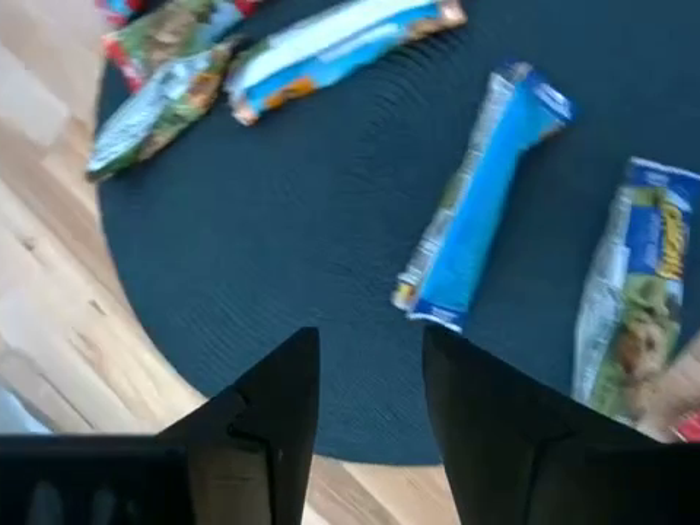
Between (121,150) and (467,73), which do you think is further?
(121,150)

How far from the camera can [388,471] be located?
0.919 ft

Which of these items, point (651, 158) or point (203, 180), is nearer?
point (651, 158)

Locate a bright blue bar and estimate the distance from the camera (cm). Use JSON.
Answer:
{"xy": [481, 197], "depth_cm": 24.2}

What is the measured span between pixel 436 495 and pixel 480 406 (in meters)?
0.231

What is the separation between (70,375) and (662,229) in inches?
14.96

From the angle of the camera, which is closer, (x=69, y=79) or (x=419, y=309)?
(x=419, y=309)

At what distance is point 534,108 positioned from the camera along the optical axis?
237 mm

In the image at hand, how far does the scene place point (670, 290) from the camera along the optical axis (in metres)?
0.224

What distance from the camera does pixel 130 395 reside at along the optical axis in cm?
32.3

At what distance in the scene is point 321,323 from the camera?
0.937 ft

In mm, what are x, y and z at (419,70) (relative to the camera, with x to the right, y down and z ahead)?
(38, -107, 266)

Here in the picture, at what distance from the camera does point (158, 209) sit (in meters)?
0.311

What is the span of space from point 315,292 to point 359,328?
0.034 meters

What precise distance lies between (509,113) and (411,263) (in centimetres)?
9.0

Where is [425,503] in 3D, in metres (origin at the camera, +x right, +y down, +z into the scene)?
(0.044, 0.141, 0.275)

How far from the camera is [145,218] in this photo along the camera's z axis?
314mm

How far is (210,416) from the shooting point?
64 millimetres
